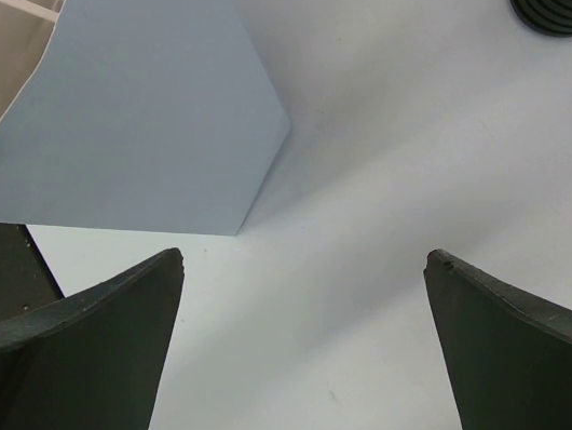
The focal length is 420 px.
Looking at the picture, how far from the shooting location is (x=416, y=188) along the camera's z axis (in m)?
0.345

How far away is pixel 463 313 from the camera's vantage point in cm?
11.2

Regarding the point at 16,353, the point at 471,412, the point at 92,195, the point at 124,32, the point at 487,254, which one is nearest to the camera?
the point at 16,353

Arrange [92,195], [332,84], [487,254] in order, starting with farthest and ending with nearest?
[332,84], [487,254], [92,195]

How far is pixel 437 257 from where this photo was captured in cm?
13.7

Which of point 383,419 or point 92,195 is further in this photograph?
point 383,419

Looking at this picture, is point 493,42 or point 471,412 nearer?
point 471,412

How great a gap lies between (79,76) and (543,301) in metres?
0.133

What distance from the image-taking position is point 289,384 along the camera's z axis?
0.353 m

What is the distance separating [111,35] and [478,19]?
326 millimetres

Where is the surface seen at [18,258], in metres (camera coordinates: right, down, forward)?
(-0.246, 0.040, 0.398)

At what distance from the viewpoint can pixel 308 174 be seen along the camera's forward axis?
14.20 inches

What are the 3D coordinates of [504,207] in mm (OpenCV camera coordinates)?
(177, -6, 332)

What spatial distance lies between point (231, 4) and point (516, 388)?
0.171 metres

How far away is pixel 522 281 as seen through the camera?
327 millimetres

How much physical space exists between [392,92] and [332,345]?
218mm

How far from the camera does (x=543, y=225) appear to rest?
326 millimetres

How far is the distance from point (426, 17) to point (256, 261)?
254 millimetres

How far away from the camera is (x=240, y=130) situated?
25.6 cm

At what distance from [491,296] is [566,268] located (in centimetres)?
28.6

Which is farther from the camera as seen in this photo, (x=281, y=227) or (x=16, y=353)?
(x=281, y=227)

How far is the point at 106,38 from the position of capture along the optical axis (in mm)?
122

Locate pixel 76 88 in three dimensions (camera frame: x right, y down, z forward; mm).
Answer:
(-59, -36, 121)
